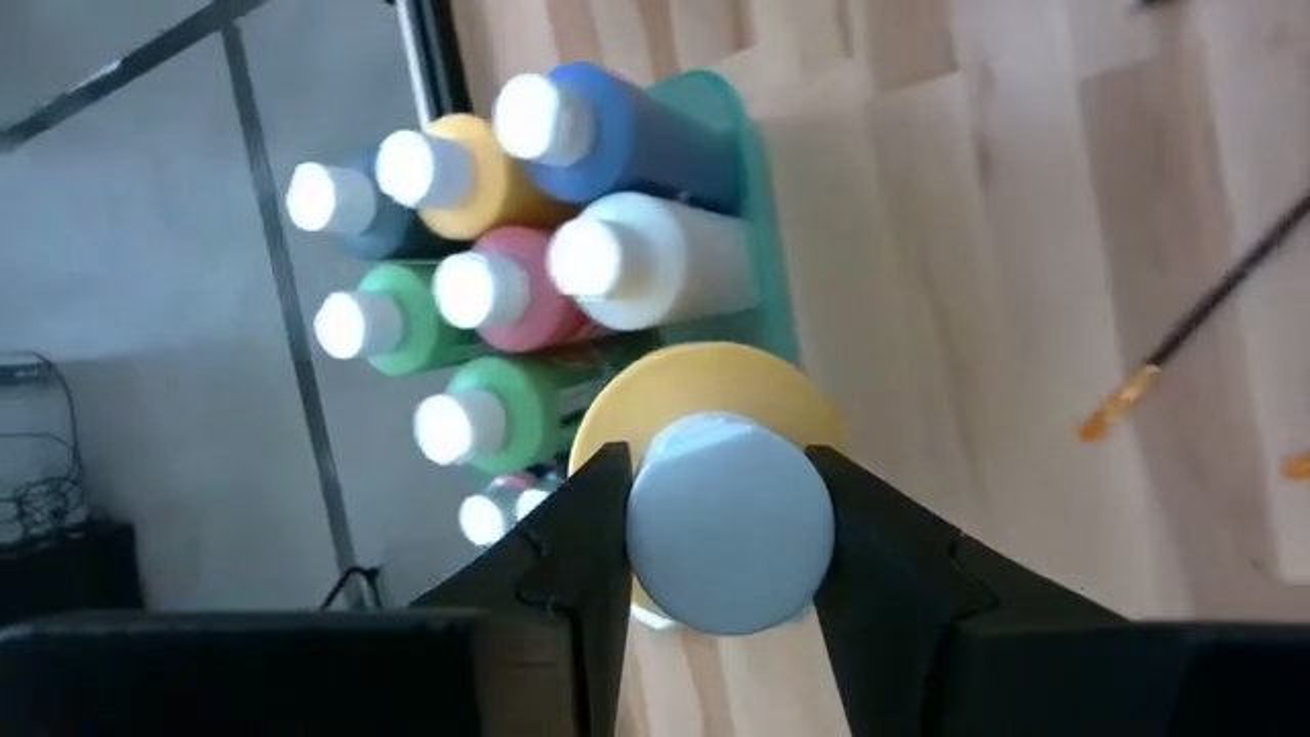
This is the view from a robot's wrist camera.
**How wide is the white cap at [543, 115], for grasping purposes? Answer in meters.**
Close to 0.033 m.

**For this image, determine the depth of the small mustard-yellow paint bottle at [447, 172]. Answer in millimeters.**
Maybe 242 mm.

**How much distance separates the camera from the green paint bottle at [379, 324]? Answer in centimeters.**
Roughly 26.6 cm.

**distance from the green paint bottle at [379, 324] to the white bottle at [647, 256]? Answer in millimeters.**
They're about 117 mm apart.

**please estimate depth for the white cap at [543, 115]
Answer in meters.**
0.211 m, roughly.

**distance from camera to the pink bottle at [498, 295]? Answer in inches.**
The depth is 9.2 in.

